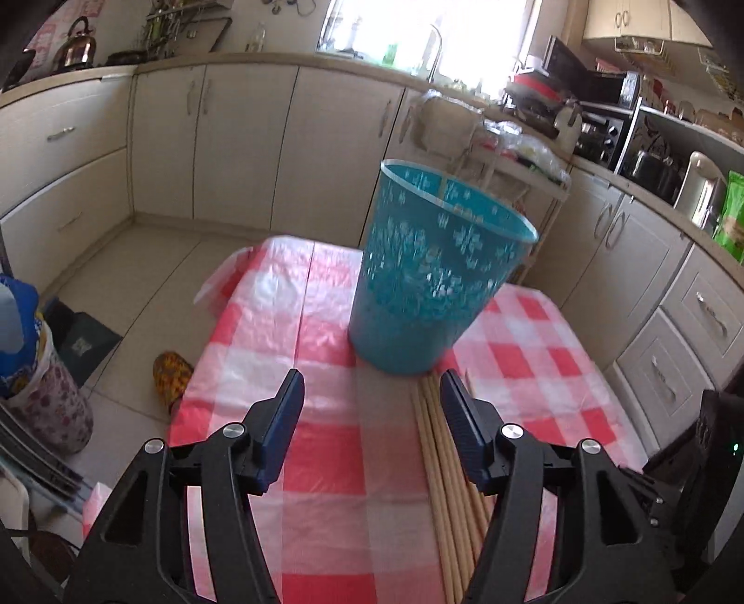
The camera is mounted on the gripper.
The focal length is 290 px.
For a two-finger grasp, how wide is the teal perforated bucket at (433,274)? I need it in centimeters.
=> 10.7 cm.
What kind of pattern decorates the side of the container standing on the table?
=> It has a pattern of flower-shaped cut-outs.
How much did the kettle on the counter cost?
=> I can't tell what the kettle cost from a photo.
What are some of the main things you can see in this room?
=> I can see a table with a cloth on it, a bucket, some thin wooden sticks, cupboards, a kettle, a window and black gripper fingers.
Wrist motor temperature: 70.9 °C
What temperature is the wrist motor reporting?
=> The wrist motor is reporting 70.9 °C.
